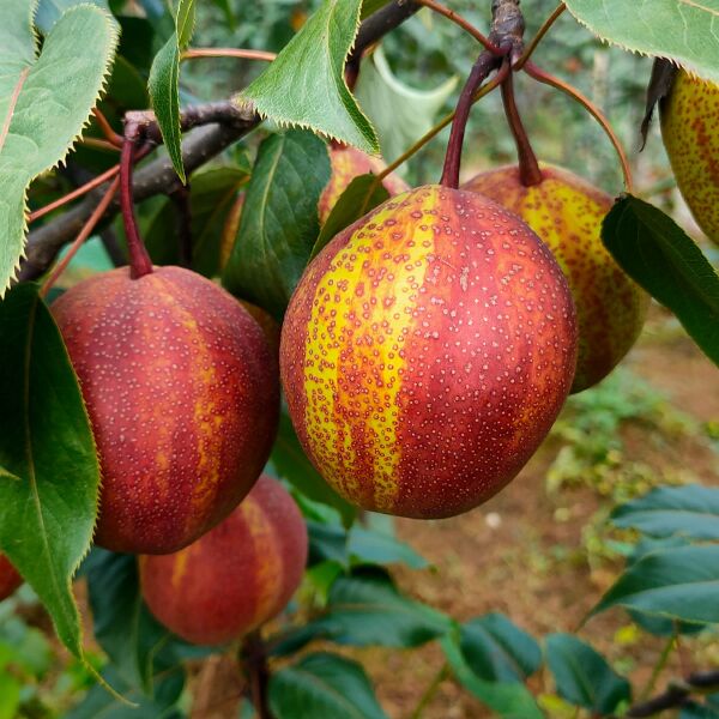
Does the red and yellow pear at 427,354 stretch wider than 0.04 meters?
Yep.
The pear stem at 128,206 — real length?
0.042 meters.
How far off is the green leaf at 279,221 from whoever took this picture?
0.365 meters.
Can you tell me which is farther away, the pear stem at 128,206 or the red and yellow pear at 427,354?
The pear stem.
